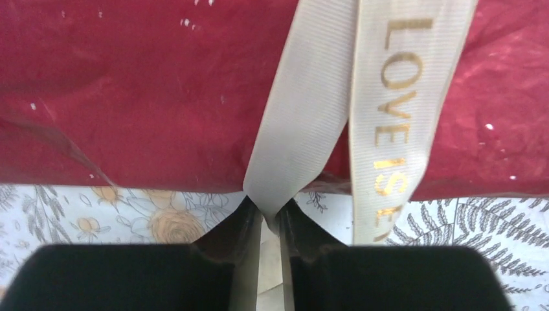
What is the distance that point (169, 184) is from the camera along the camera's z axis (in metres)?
0.117

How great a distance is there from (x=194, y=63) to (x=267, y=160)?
0.134ft

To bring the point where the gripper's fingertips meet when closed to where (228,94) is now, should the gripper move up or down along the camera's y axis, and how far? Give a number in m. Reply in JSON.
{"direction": "up", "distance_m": 0.040}

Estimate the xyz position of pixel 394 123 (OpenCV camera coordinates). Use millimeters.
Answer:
(35, -10, 81)

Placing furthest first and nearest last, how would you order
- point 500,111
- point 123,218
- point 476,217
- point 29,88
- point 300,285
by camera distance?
point 123,218, point 476,217, point 29,88, point 500,111, point 300,285

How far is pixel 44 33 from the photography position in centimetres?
9.2

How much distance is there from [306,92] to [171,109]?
0.163ft

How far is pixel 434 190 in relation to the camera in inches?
3.70

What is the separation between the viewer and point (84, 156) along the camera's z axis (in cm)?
11.5

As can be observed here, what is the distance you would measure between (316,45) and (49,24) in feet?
0.290

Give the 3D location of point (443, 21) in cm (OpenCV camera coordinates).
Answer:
(4.2, -3.4, 6.8)

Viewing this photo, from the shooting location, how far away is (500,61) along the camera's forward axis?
0.074m

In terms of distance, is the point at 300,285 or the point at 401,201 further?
the point at 401,201

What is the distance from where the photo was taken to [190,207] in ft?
0.548

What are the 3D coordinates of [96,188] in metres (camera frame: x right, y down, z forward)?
(-0.114, 0.019, 0.176)

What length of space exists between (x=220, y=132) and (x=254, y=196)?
0.029m

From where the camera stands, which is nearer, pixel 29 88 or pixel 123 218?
pixel 29 88

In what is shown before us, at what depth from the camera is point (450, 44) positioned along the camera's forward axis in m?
0.071

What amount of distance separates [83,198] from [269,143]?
155 millimetres

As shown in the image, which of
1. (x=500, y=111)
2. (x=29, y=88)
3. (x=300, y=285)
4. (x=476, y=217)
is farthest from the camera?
(x=476, y=217)

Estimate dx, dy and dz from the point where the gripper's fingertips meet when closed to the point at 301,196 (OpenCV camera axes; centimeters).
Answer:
(1.6, 0.2, 0.1)

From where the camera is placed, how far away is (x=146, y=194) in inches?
6.69

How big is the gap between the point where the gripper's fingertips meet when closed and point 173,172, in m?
0.056

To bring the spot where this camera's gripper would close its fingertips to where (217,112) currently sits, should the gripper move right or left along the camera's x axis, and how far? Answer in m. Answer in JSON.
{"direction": "left", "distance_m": 0.018}

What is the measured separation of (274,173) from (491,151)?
68mm

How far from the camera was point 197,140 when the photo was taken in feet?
0.338

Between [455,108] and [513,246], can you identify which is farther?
[513,246]
